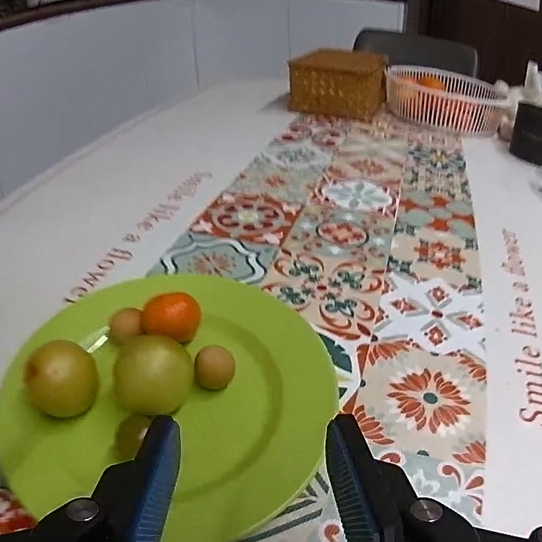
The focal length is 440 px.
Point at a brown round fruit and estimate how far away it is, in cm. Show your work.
Pixel: (212, 362)
Edges: (215, 345), (215, 389)
Size in the image = 389 − 345 = 44 px
Physical size ≈ 2.8 cm
Depth = focal length × physical size ÷ size in the image = 440 × 2.8 ÷ 44 = 28.0 cm
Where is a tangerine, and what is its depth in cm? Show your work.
Pixel: (168, 313)
Edges: (143, 307), (200, 322)
Size in the image = √((200 − 143)² + (322 − 307)²) = 59 px
Physical size ≈ 4.0 cm
Depth = focal length × physical size ÷ size in the image = 440 × 4.0 ÷ 59 = 29.8 cm
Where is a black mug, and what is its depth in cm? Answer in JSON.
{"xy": [535, 125], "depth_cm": 58.4}
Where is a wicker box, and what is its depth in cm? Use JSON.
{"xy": [340, 83], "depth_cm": 69.5}
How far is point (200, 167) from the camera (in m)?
0.566
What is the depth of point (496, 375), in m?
0.292
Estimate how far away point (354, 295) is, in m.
0.363
